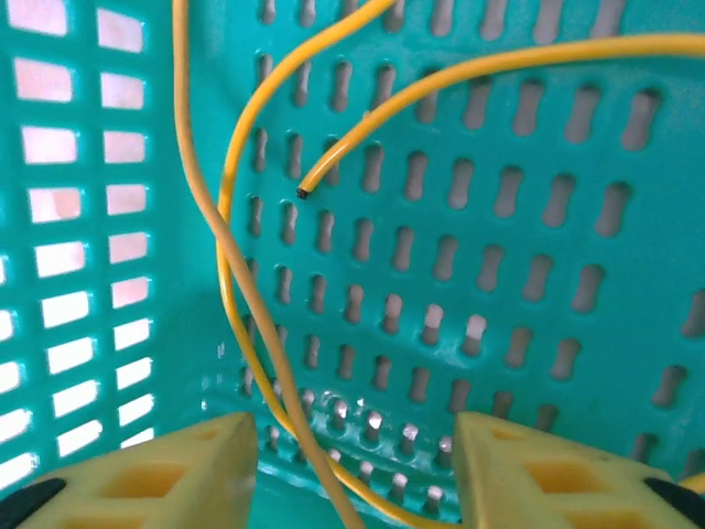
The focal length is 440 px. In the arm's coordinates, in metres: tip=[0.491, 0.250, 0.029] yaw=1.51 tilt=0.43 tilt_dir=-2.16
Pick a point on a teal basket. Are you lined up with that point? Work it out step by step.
Teal basket: at (573, 276)
Where the gripper would land: (371, 407)
Offset right in the picture ≈ 0.039 m
Offset up in the picture ≈ 0.036 m
Picture right, in the arm's axes = (cos(yaw), sin(yaw)) = (cos(1.51), sin(1.51)) = (0.061, 0.998)
Picture up, in the arm's axes = (-sin(yaw), cos(yaw)) = (-0.998, 0.061)
Move = offset right × picture right + offset up × picture up = 0.039 × (0.061, 0.998) + 0.036 × (-0.998, 0.061) = (-0.034, 0.041) m
Goal = tip + move = (0.491, 0.250) + (-0.034, 0.041) = (0.457, 0.291) m
Length of the move = √((-0.034)² + 0.041²) = 0.053 m
Lined up (within 0.02 m)? 0.053 ≥ 0.02, so no
